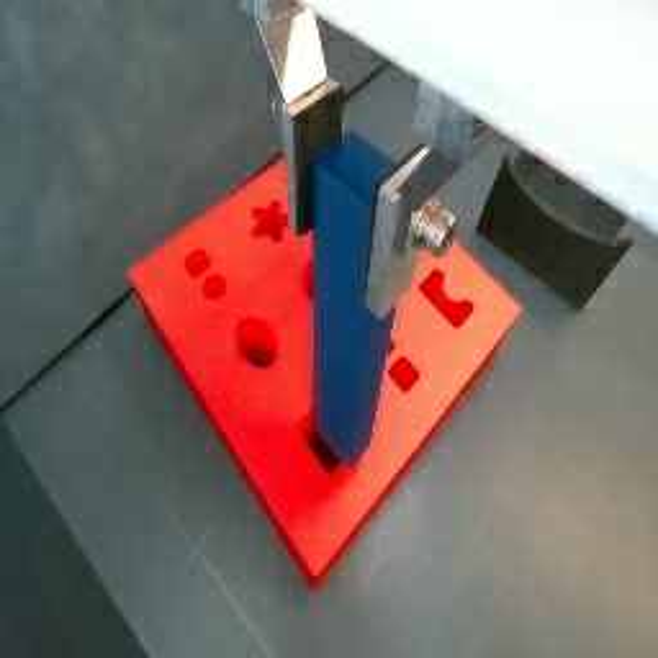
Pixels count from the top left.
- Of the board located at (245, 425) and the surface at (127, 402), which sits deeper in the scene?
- The surface at (127, 402)
